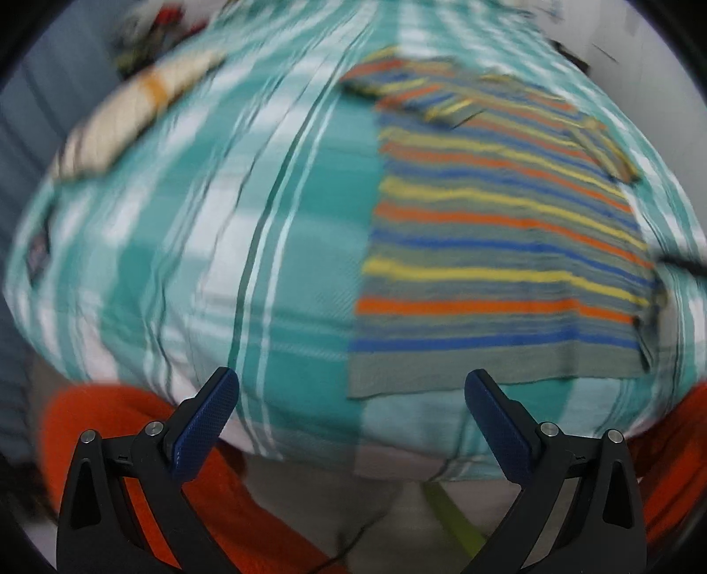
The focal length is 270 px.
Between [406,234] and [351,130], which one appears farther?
[351,130]

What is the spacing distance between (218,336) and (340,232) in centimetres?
11.1

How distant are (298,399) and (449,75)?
45.9 cm

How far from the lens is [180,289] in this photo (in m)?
0.178

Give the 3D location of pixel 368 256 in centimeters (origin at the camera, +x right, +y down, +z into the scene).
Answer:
(1.2, -2.4, 18.1)

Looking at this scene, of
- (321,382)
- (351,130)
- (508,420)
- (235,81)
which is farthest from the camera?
(235,81)

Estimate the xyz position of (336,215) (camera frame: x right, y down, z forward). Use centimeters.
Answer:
(-1.0, -5.6, 19.5)

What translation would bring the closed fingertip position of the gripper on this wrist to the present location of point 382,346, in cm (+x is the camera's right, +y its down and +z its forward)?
(2.0, -0.1, 3.4)

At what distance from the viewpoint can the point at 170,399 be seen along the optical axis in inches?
6.85

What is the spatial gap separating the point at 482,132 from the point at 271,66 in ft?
1.181

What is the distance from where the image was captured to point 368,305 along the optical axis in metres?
0.171

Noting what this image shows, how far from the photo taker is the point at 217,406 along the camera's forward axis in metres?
0.088

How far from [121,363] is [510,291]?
32.4 cm

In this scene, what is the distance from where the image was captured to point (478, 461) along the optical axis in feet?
0.557

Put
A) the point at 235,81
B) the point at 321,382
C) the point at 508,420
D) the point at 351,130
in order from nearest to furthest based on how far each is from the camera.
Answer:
the point at 508,420
the point at 321,382
the point at 351,130
the point at 235,81

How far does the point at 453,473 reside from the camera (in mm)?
185

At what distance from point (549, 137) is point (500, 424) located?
361 millimetres

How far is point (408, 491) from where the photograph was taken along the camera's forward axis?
47.9cm

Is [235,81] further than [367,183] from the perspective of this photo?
Yes

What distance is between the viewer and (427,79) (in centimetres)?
28.9

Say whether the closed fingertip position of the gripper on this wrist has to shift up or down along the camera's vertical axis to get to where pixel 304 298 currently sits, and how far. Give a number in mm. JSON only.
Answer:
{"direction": "up", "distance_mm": 30}

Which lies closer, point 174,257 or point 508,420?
point 508,420

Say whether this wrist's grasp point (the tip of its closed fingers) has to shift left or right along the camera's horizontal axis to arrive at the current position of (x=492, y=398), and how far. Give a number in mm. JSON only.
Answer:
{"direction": "right", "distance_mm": 52}

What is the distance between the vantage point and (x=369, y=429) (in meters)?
0.165

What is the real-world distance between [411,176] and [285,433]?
227mm

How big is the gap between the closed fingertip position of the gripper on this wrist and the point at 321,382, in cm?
4.5

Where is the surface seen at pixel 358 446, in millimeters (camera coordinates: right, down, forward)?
(5, 110, 173)
